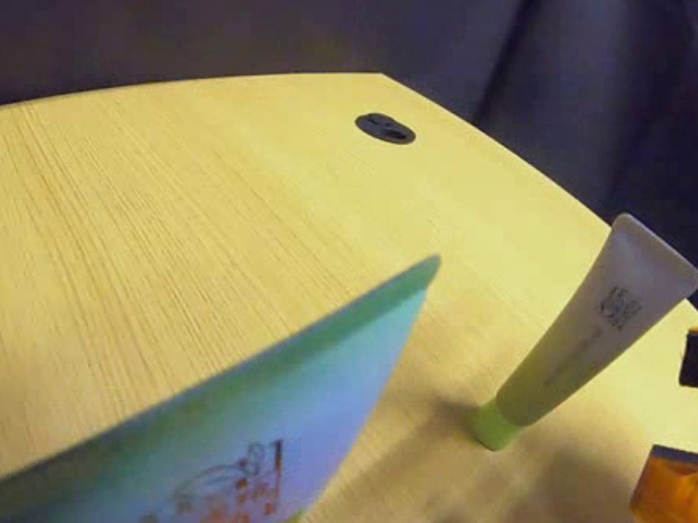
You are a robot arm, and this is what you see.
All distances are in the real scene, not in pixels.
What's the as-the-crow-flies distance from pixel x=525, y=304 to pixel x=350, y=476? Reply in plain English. approx 18.6 cm
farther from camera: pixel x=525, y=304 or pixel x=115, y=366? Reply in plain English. Pixel x=525, y=304 is the more distant one.
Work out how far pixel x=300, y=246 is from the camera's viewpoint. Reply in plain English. It's 27.7 cm away.
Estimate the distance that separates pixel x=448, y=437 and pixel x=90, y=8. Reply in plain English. Roughly 37.6 cm in a straight line.
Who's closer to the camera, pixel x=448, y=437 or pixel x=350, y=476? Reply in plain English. It's pixel x=350, y=476.
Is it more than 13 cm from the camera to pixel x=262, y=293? yes
